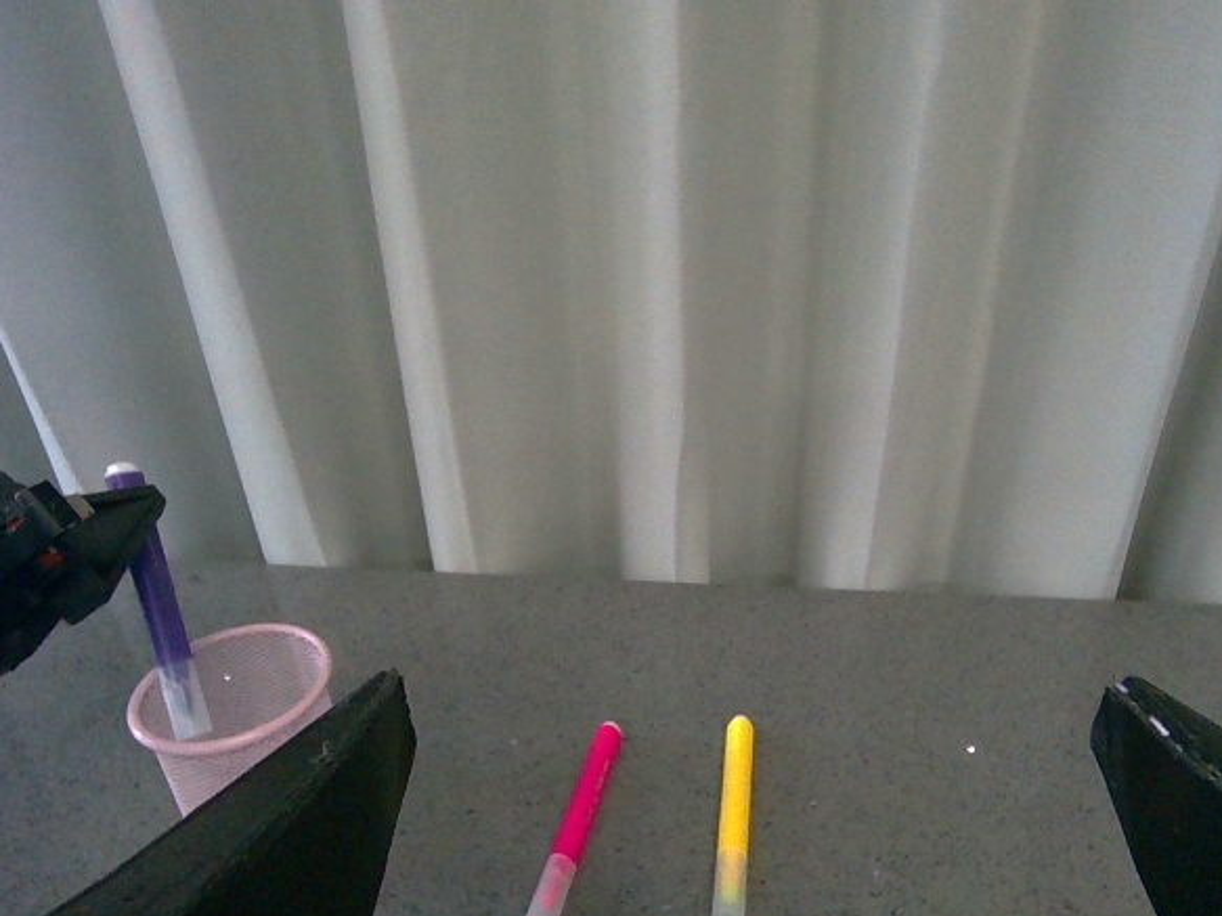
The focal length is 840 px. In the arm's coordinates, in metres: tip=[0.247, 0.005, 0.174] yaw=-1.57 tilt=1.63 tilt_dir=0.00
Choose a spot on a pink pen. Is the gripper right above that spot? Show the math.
Pink pen: pixel (566, 854)
Spot straight below the gripper: below the picture
Error right in the picture ≈ -0.068 m
Error up in the picture ≈ 0.214 m
Picture right, in the arm's axes = (cos(yaw), sin(yaw)) = (cos(-1.57), sin(-1.57)) = (0.001, -1.000)
Picture up, in the arm's axes = (-sin(yaw), cos(yaw)) = (1.000, 0.001)
Move = error right × picture right + error up × picture up = -0.068 × (0.001, -1.000) + 0.214 × (1.000, 0.001) = (0.214, 0.068) m
Goal = tip + move = (0.247, 0.005) + (0.214, 0.068) = (0.461, 0.073) m
Length of the move = √(0.214² + 0.068²) = 0.225 m
Lined up (within 0.02 m)? 0.225 ≥ 0.02, so no
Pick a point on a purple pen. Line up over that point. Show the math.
Purple pen: pixel (170, 640)
Spot straight below the gripper: below the picture
Error right in the picture ≈ -0.245 m
Error up in the picture ≈ 0.237 m
Picture right, in the arm's axes = (cos(yaw), sin(yaw)) = (cos(-1.57), sin(-1.57)) = (0.001, -1.000)
Picture up, in the arm's axes = (-sin(yaw), cos(yaw)) = (1.000, 0.001)
Move = error right × picture right + error up × picture up = -0.245 × (0.001, -1.000) + 0.237 × (1.000, 0.001) = (0.237, 0.245) m
Goal = tip + move = (0.247, 0.005) + (0.237, 0.245) = (0.484, 0.250) m
Length of the move = √(0.237² + 0.245²) = 0.341 m
Lined up already (within 0.02 m)? 0.341 ≥ 0.02, so no
